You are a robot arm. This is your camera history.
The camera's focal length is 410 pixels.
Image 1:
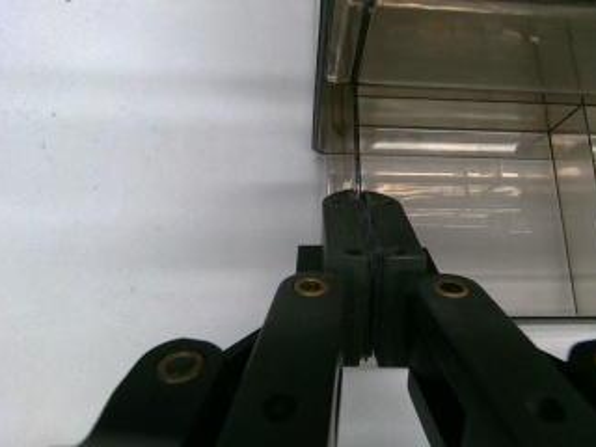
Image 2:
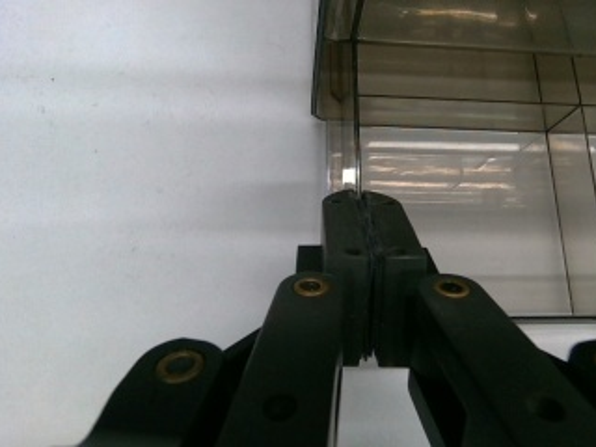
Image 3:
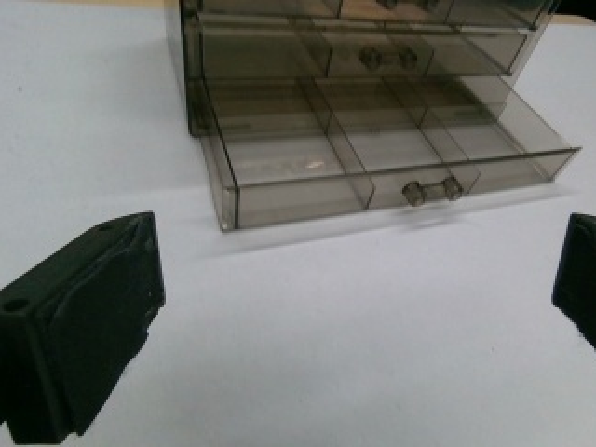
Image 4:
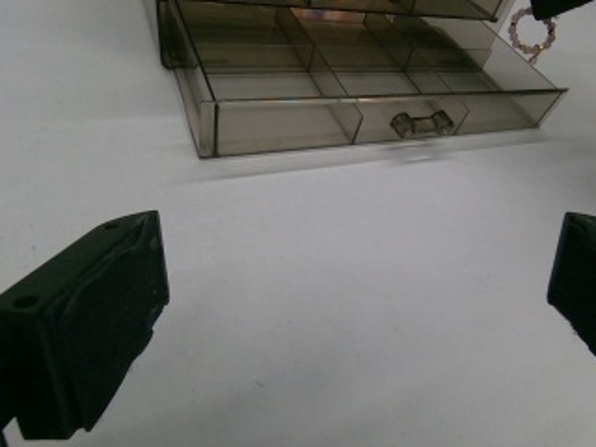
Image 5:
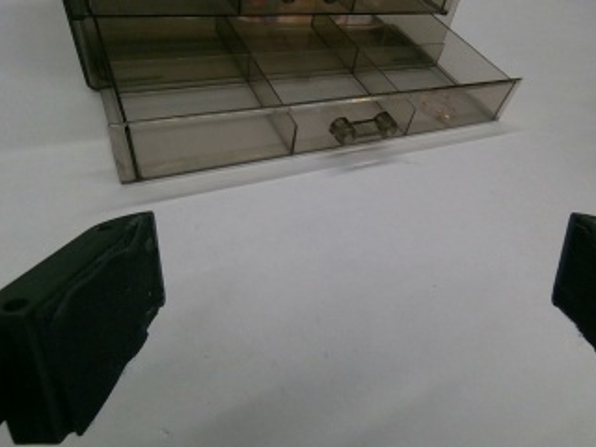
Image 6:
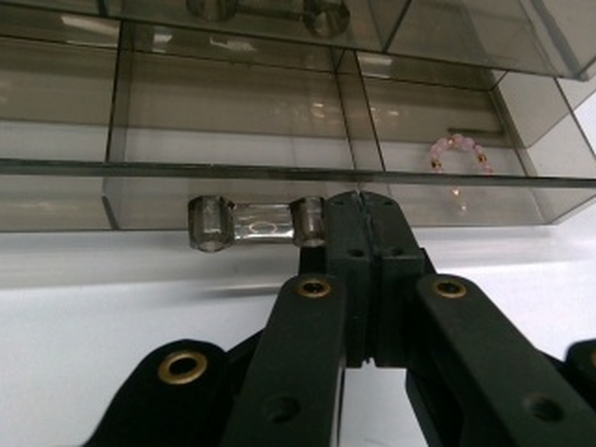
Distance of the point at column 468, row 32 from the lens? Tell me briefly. About 0.109 meters.
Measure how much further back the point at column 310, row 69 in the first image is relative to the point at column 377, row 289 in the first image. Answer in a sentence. It's 0.065 meters deeper.
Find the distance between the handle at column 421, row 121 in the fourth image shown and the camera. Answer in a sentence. The handle at column 421, row 121 in the fourth image shown sits about 0.211 meters away.
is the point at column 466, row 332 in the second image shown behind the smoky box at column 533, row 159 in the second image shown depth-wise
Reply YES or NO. NO
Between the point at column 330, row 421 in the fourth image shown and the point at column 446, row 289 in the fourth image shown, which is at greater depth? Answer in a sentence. The point at column 446, row 289 in the fourth image shown is the farther one.
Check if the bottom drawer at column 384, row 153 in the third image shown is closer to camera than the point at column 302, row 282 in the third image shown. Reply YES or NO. NO
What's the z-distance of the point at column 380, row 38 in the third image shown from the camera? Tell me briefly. 0.231 meters, roughly.
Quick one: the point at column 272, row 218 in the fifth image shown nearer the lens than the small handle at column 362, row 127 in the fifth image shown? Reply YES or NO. YES
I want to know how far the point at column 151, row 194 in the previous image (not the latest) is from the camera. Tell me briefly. About 0.175 meters from the camera.
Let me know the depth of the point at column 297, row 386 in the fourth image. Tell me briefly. Somewhere near 0.127 meters.
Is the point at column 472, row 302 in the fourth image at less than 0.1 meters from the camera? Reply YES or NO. NO
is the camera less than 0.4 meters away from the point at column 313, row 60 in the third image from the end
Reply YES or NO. YES
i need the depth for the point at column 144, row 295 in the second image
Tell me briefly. About 0.125 meters from the camera.
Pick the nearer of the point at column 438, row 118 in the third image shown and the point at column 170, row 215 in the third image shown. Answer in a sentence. The nearer one is the point at column 170, row 215 in the third image shown.
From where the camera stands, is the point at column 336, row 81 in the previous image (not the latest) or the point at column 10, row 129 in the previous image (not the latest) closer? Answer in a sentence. The point at column 10, row 129 in the previous image (not the latest) is closer.
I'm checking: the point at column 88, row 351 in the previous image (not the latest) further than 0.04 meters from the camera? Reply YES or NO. YES
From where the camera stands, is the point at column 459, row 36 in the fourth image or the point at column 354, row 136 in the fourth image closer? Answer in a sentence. It's the point at column 354, row 136 in the fourth image.
